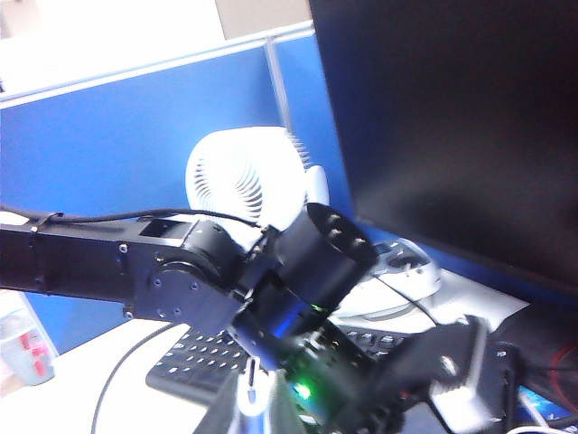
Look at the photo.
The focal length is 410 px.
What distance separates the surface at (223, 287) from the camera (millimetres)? 269
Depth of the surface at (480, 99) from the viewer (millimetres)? 343
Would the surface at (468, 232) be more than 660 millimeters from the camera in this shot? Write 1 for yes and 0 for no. 0
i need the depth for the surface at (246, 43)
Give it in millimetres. 844
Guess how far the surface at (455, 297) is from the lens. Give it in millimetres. 581
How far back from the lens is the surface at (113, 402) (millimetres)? 580
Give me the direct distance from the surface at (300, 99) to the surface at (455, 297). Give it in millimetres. 496
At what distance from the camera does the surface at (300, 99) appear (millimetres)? 850
